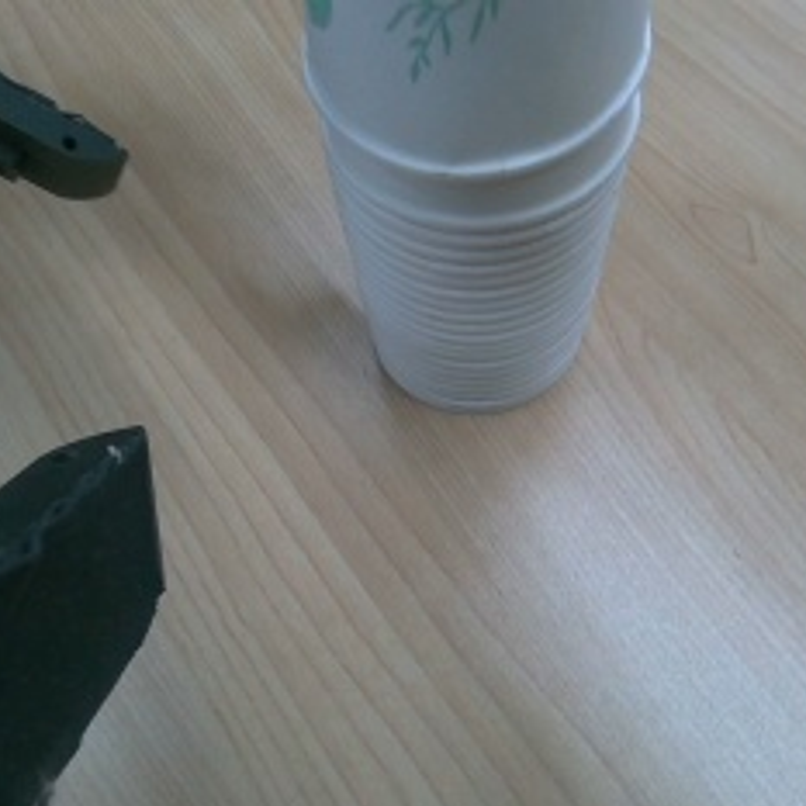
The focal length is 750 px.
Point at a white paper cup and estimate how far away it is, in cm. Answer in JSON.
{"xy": [475, 140], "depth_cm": 13.6}
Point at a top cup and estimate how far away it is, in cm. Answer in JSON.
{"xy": [468, 88], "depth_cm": 12.6}
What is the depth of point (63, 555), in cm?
7.1
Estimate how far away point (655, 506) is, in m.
0.23
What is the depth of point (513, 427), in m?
0.24
